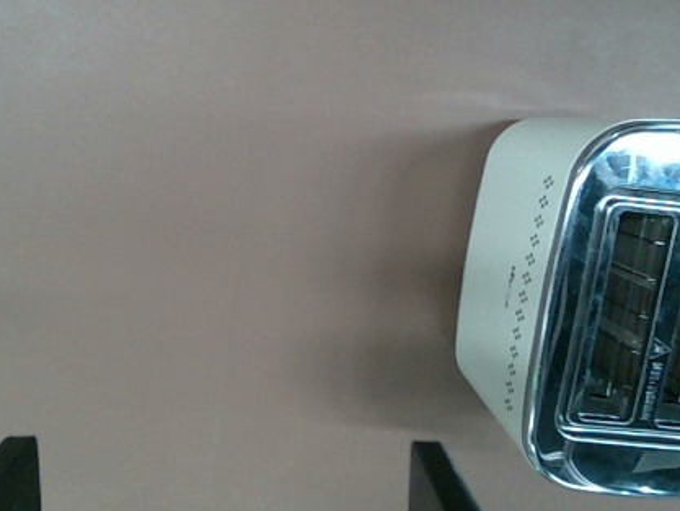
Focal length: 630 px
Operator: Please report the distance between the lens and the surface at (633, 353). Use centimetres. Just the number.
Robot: 44.1
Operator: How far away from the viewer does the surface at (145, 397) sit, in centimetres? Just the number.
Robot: 58.0
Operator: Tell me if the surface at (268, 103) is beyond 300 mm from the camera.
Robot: Yep
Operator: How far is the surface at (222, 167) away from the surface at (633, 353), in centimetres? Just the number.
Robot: 34.2
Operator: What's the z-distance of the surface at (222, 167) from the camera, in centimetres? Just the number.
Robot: 54.2
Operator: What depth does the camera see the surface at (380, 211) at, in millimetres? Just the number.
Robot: 568
